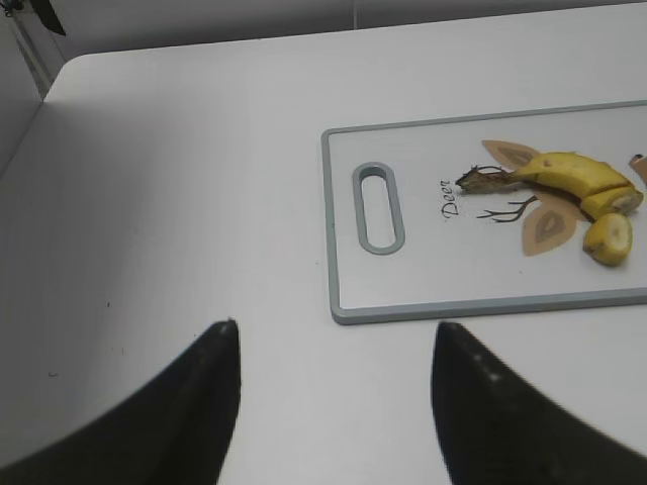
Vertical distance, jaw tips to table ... 22.8 cm.
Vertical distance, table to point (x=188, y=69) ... 0.0 cm.
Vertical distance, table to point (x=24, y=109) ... 1.5 cm.
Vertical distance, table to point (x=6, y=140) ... 1.6 cm.
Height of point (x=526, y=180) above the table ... 1.5 cm.
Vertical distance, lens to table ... 34.1 cm.
